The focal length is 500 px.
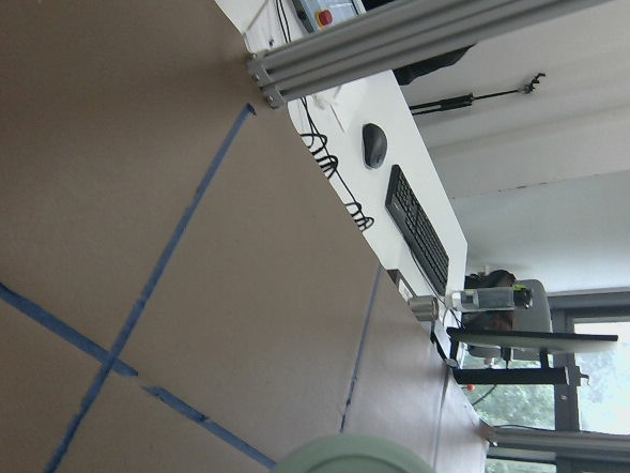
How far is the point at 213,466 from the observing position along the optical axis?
0.48m

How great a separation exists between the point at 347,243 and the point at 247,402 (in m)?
0.33

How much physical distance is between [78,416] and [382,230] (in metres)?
0.87

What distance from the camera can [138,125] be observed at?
45.4 centimetres

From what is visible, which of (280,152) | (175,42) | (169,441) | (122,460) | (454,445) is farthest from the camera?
(454,445)

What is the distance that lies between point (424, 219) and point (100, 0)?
1.07 metres

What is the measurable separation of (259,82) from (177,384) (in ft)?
1.20

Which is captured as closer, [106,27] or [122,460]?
[122,460]

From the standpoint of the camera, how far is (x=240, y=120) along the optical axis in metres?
0.59

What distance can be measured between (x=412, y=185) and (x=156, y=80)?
3.230 feet

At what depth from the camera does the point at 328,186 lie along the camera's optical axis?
2.478ft

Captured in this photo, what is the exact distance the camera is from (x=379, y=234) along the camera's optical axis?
1.14 meters

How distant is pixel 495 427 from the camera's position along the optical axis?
4.398ft

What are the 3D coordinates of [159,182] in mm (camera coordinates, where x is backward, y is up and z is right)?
(-468, 51, -146)

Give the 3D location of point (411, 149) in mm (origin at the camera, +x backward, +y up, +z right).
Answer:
(-1404, 245, 270)

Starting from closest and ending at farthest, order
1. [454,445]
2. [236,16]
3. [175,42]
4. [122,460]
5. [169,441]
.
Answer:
[122,460] → [169,441] → [175,42] → [236,16] → [454,445]

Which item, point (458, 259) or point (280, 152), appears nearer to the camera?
point (280, 152)

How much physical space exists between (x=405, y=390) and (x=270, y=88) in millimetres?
597

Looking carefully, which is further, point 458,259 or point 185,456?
point 458,259

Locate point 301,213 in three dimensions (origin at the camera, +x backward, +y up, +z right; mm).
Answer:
(-678, 31, -19)

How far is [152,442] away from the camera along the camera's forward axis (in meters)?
0.42

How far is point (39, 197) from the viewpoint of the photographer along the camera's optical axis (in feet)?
1.20

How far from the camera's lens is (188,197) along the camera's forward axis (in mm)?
497
